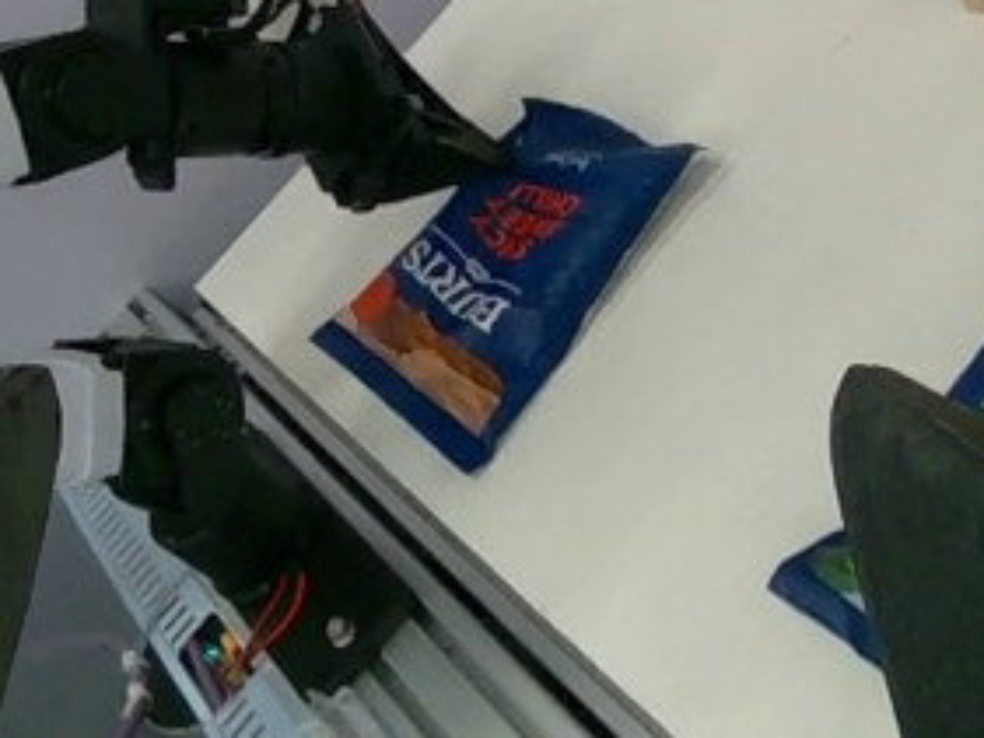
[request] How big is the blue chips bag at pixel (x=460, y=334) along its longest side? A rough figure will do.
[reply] 0.19 m
